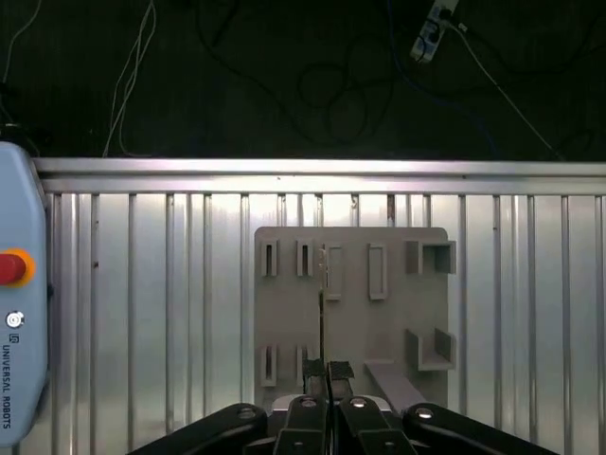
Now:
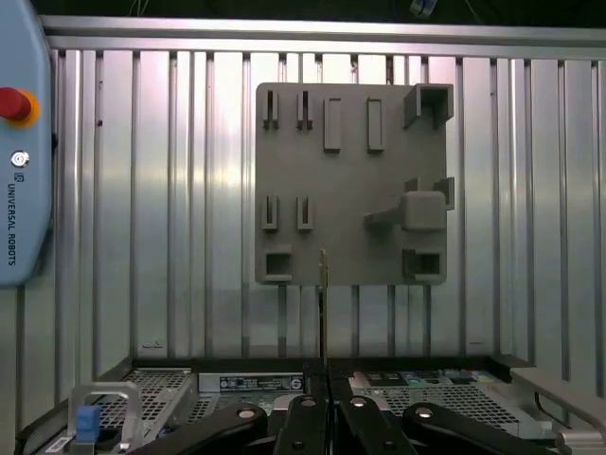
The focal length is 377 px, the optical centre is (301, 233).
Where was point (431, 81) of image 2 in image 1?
[433, 219]
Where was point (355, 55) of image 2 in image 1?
[356, 193]
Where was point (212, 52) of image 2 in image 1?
[209, 193]
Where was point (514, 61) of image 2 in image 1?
[517, 197]
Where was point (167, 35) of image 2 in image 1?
[163, 175]
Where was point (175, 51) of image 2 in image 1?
[172, 193]
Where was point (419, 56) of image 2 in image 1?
[421, 194]
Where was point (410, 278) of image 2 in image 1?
hidden
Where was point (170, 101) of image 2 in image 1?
[168, 244]
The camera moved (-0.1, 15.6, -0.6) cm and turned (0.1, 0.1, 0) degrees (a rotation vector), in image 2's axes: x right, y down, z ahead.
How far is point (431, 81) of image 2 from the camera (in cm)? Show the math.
Match in image 1: (433, 219)
Lens distortion: small
Corrected for the turn = (433, 219) rotated by (-0.1, -0.1, 0) degrees = (432, 220)
Parallax in y = 220 − 81 = 139 px
Pixels from centre = 220 − 233 = -13 px
Depth = (focal length × move down − pixels from centre × move ahead) / parallax = (377 × 15.6 − (-13) × (-0.6)) / 139 = (5881.2 − 7.8) / 139 = 5873.4 / 139 = 42.3 cm
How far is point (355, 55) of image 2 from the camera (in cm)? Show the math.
Match in image 1: (356, 193)
Lens distortion: small
Corrected for the turn = (356, 193) rotated by (-0.1, -0.1, 0) degrees = (355, 194)
Parallax in y = 194 − 55 = 139 px
Pixels from centre = 194 − 233 = -39 px
Depth = (focal length × move down − pixels from centre × move ahead) / parallax = (377 × 15.6 − (-39) × (-0.6)) / 139 = (5881.2 − 23.4) / 139 = 5857.8 / 139 = 42.1 cm
